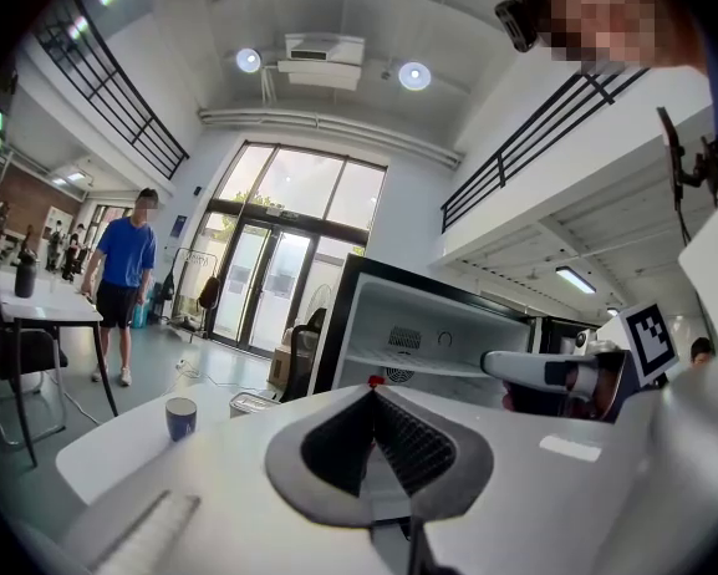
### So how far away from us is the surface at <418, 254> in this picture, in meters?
3.219 meters

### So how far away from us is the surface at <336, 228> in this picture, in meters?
3.475 meters

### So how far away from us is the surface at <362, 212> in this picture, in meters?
3.578 meters

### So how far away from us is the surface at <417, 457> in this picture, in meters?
0.064 meters

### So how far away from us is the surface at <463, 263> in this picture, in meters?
3.246 meters

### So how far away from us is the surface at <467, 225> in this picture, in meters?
2.300 meters

